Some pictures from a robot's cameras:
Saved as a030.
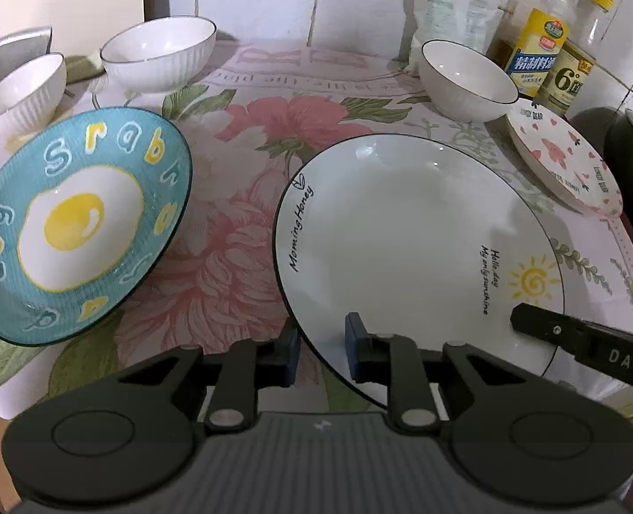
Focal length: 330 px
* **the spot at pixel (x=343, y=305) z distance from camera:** 7.0 inches
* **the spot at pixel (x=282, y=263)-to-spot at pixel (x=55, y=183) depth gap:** 1.4 inches
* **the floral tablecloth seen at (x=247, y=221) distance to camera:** 8.3 inches
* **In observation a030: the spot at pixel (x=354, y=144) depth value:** 8.4 inches
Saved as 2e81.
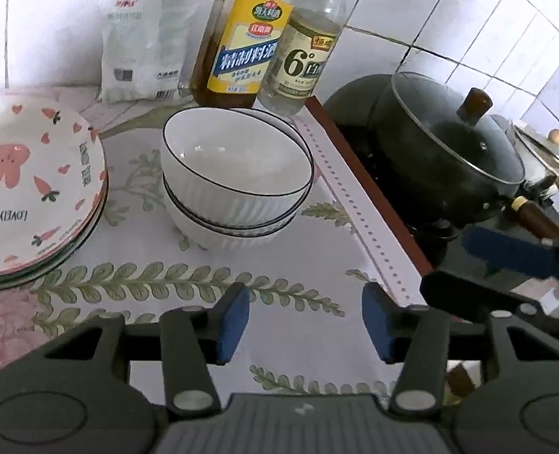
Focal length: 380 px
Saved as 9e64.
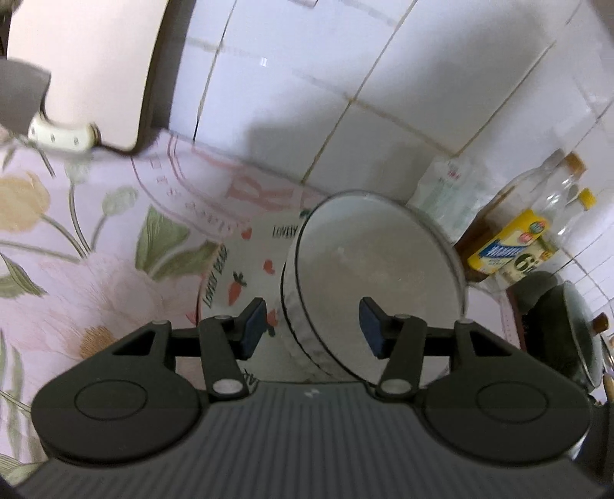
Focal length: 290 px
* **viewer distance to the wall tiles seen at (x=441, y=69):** 9.3 inches
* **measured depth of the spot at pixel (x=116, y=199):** 9.2 inches
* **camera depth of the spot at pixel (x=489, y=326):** 14.5 inches
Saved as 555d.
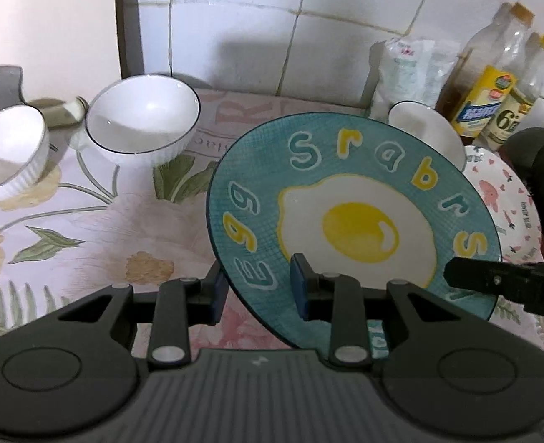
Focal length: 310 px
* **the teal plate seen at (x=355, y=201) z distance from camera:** 8.2 inches
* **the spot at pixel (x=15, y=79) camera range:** 10.3 inches
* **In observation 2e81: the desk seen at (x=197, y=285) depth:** 12.2 inches
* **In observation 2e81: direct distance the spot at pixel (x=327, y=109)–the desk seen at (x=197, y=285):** 17.3 inches
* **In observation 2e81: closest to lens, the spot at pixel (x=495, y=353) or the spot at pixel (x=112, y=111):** the spot at pixel (x=495, y=353)
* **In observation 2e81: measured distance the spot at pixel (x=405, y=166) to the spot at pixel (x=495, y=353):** 16.9 inches
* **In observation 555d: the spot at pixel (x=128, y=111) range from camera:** 12.2 inches
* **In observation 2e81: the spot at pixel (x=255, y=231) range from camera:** 11.1 inches
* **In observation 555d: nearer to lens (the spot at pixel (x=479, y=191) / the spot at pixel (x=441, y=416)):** the spot at pixel (x=441, y=416)
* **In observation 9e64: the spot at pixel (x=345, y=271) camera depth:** 6.3 inches
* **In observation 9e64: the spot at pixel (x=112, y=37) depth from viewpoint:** 6.8 inches
